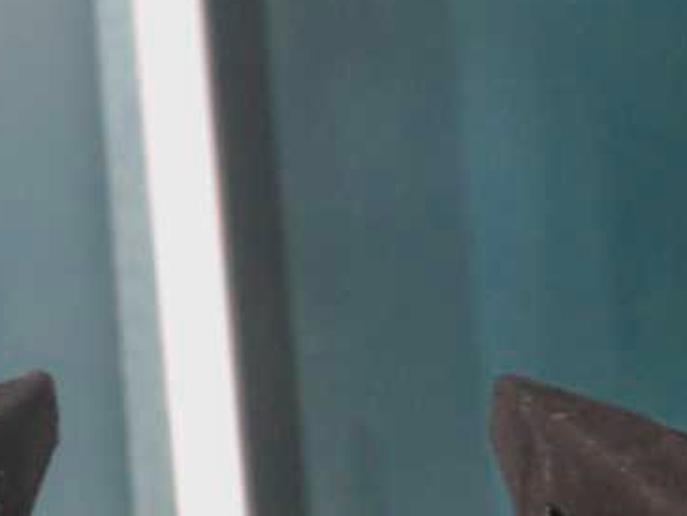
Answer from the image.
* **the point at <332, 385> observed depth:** 33.4 cm
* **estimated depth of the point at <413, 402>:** 33.5 cm
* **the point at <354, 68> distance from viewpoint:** 33.8 cm
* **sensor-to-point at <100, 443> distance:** 33.1 cm
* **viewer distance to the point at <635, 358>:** 33.7 cm
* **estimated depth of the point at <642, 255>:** 33.8 cm
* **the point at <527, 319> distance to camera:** 33.7 cm
